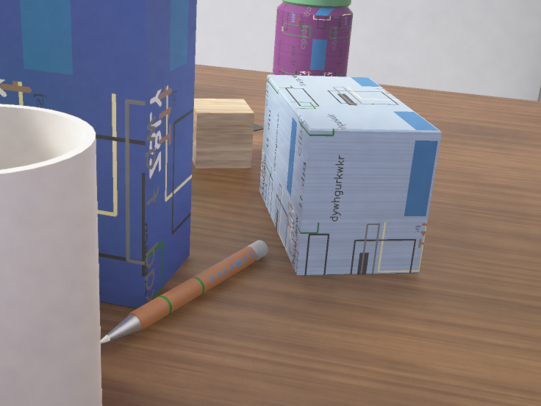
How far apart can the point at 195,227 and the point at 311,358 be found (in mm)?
144

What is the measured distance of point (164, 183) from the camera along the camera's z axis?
341 millimetres

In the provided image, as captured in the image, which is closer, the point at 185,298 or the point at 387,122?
the point at 185,298

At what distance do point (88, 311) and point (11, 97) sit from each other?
130mm

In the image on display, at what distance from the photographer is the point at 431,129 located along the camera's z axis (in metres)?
0.368

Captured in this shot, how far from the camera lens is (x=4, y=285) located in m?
0.202

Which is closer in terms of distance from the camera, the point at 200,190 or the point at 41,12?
the point at 41,12

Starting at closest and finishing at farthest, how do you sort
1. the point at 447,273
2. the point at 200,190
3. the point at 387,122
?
1. the point at 387,122
2. the point at 447,273
3. the point at 200,190

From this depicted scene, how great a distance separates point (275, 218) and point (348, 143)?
0.096m

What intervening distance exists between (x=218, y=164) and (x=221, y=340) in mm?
230

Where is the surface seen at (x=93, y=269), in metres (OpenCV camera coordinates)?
(-0.057, 0.021, 0.233)

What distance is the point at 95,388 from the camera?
9.78 inches

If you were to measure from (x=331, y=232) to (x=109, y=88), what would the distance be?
13.7 centimetres

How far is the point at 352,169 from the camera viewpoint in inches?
14.43

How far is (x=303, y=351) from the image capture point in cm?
31.9

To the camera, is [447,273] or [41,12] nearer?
[41,12]

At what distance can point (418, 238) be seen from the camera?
388 mm

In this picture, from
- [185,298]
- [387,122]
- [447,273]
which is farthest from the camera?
[447,273]

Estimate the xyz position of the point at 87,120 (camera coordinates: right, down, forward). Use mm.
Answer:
(-78, -36, 313)

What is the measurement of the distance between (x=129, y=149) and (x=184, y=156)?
0.177ft

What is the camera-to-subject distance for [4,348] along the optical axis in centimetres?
20.9

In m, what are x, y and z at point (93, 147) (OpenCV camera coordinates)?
(-0.054, -0.017, 0.222)

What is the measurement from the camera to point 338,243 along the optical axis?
38.1cm
